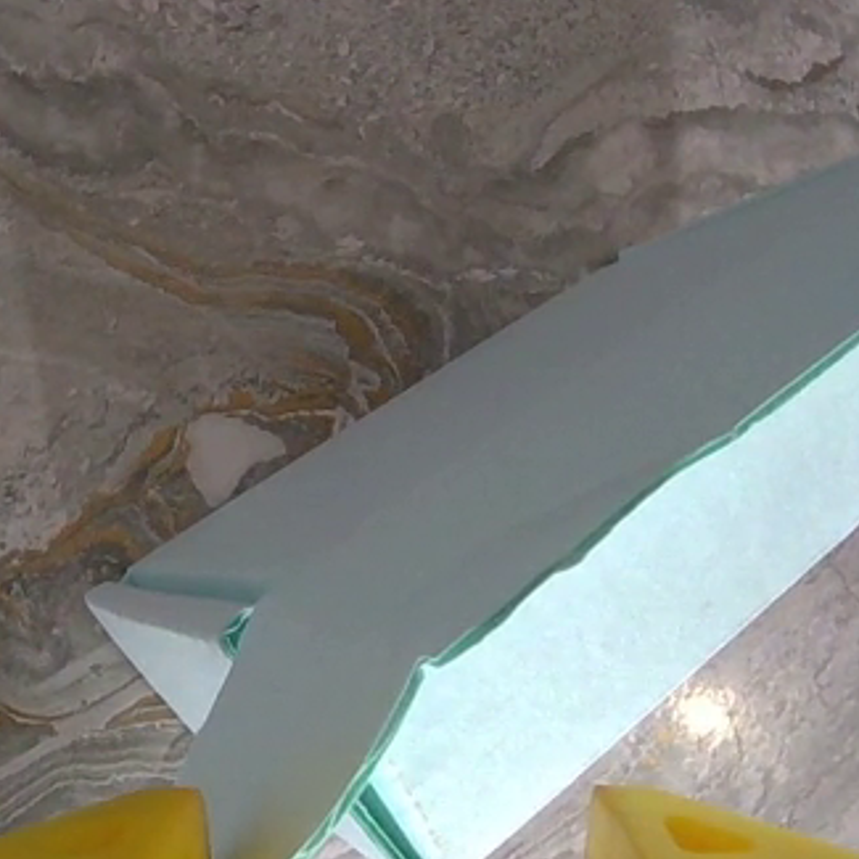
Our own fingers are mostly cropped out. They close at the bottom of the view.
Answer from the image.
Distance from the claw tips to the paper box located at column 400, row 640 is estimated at 0.02 metres.
